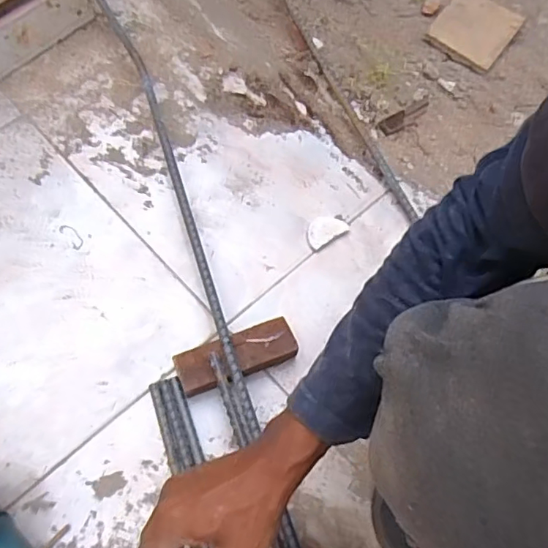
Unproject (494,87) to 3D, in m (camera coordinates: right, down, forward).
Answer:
(0.310, -0.263, 0.793)

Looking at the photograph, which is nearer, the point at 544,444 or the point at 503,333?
the point at 544,444

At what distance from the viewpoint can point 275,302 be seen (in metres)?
0.629

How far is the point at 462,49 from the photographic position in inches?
31.92

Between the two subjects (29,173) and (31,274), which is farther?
(29,173)

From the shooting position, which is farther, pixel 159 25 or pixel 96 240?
pixel 159 25

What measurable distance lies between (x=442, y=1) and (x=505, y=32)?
0.115 meters

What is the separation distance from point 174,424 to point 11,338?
0.206 meters

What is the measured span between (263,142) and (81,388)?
388mm

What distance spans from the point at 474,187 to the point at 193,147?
1.467 feet

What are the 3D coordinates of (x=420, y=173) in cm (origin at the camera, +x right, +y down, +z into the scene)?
(19.0, -13.0, 72.3)

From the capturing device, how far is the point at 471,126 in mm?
760

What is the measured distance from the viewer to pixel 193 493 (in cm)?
35.6

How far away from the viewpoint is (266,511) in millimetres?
352

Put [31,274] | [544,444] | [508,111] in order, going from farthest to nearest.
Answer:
[508,111] → [31,274] → [544,444]

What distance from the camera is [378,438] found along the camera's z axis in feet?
0.756

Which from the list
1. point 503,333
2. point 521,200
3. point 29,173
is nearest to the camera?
point 503,333

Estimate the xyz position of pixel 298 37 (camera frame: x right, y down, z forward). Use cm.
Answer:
(3.4, -34.0, 79.7)

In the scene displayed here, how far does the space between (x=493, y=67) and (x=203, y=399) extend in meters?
0.624

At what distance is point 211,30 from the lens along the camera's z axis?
0.813 meters

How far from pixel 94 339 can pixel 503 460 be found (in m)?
0.494

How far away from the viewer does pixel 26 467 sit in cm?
52.5

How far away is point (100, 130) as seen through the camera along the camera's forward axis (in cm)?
71.7
